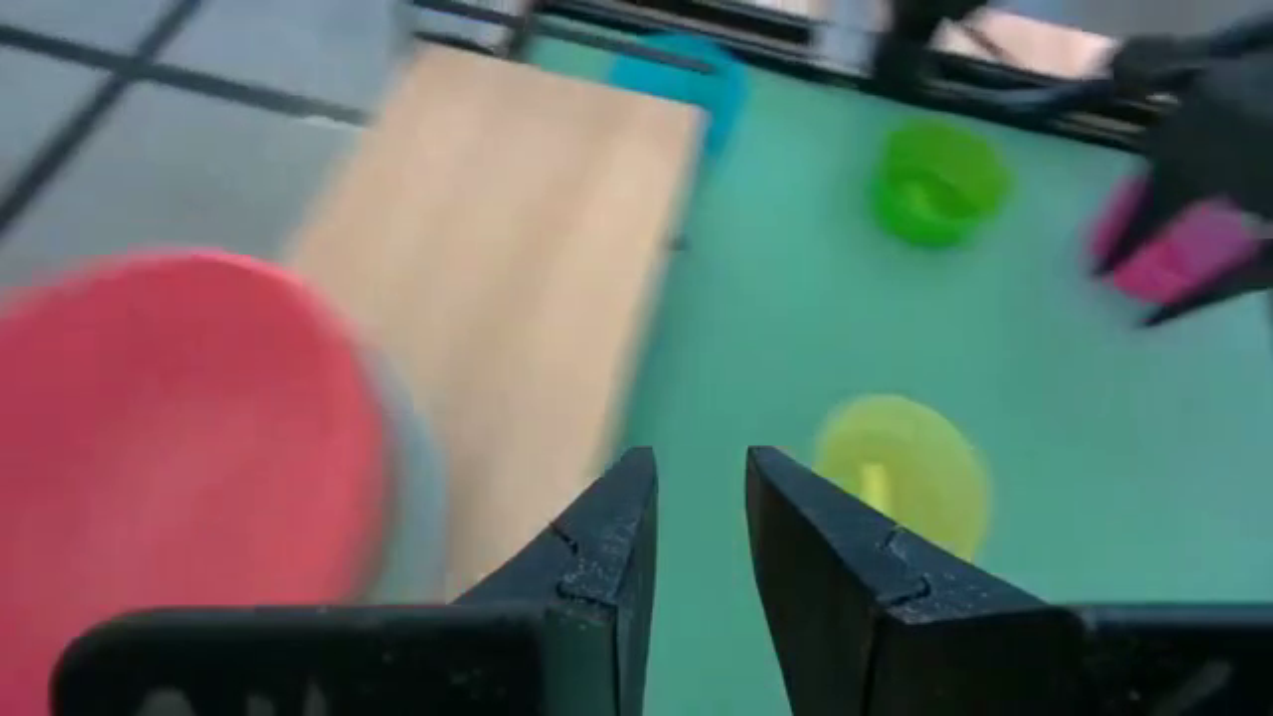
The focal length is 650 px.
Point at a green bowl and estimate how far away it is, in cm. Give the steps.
Pixel: (939, 187)
Endpoints: (881, 157), (993, 213)
Size in the image = sqrt((993 - 881)^2 + (213 - 157)^2) = 125 px
Real size ≈ 11.0 cm
Depth = focal length * real size / size in the image = 650 * 11.0 / 125 = 57.2 cm
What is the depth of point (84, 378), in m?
0.21
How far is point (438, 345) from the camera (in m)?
0.32
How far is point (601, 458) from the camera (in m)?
0.31
